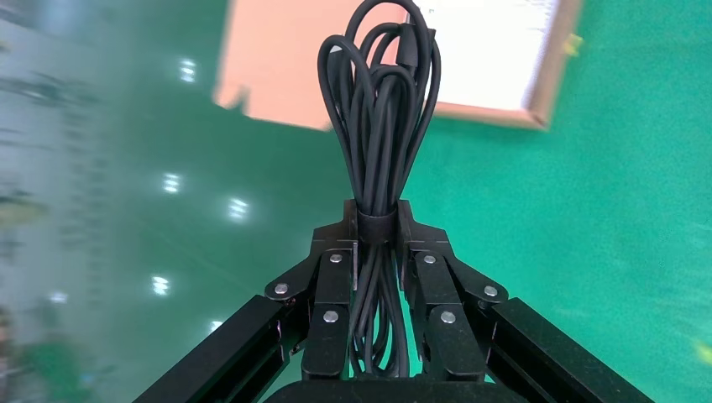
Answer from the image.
What distance separates the surface at [677, 164] from the camera? Answer: 26.9 cm
Please tell me whether the surface at [461, 374] or the surface at [685, 247] is farther from the camera. Answer: the surface at [685, 247]
Depth to the surface at [659, 19], please. Answer: 27.4 cm
Of the two, the surface at [580, 70] and the surface at [427, 133], which one is farther back? Answer: the surface at [427, 133]
In this picture, how far from the camera is the surface at [629, 254]? Answer: 28.6 cm
What's the straight distance from the surface at [427, 133] over to the surface at [685, 247]? Answer: 23.0 cm
